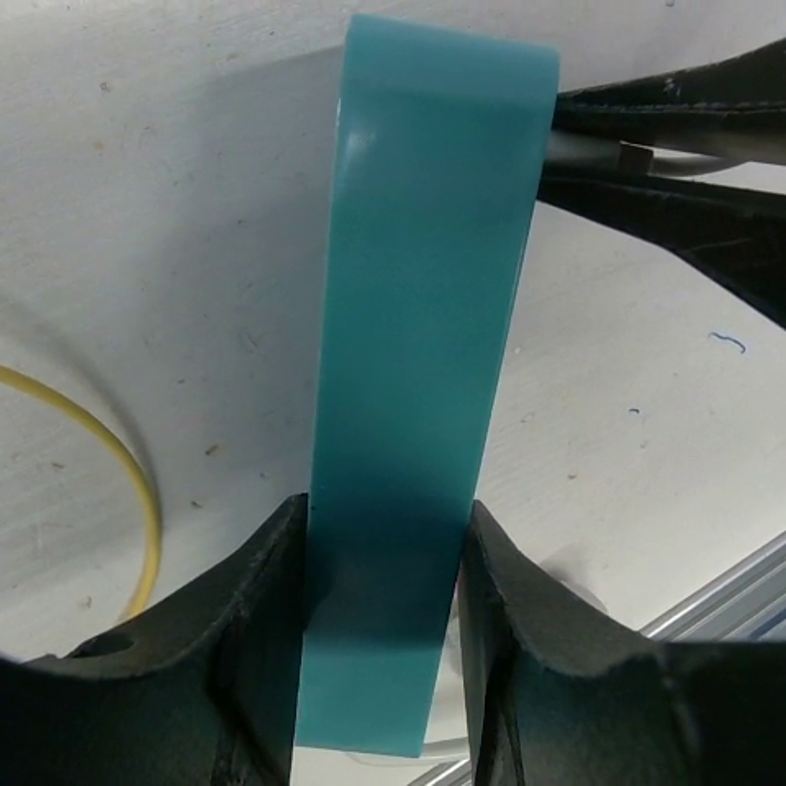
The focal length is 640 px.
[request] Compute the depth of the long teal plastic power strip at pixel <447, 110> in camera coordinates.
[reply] Close to 9.1 cm.
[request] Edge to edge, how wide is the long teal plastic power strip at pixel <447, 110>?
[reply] Close to 3.0 cm.
